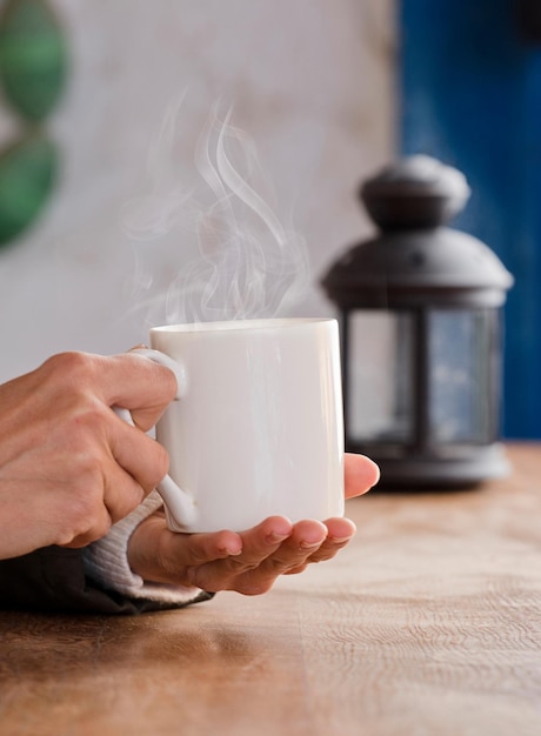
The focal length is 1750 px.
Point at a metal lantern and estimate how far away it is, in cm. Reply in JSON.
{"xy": [421, 334], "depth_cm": 122.7}
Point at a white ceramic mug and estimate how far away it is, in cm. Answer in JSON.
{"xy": [252, 422], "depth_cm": 70.9}
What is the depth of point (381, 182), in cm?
126.4
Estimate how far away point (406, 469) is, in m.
1.203
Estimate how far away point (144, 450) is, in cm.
70.8
